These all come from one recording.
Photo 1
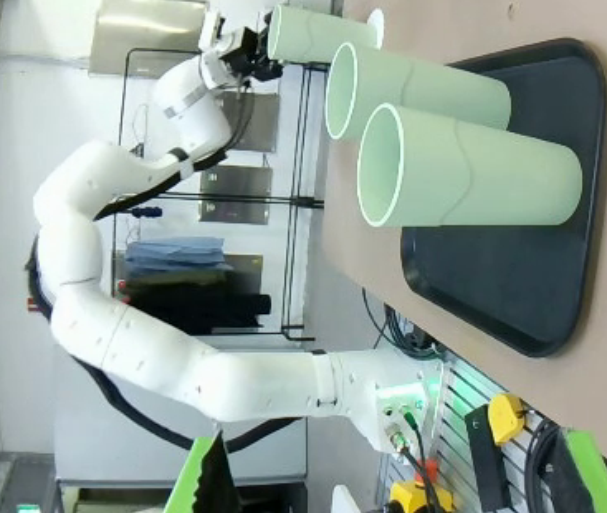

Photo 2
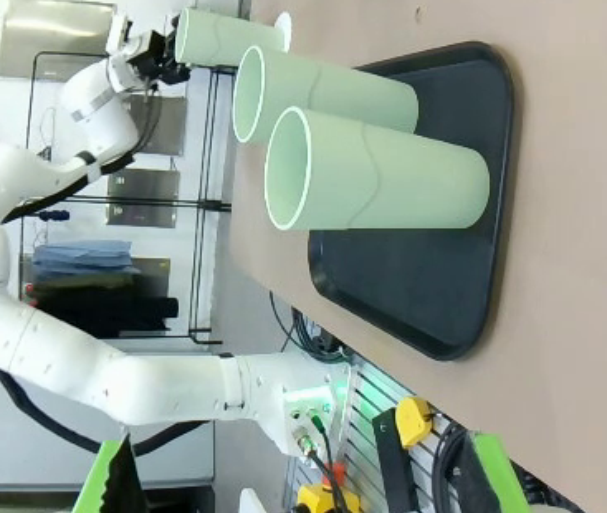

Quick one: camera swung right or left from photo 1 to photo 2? right
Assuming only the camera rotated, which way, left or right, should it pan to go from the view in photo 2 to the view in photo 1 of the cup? left
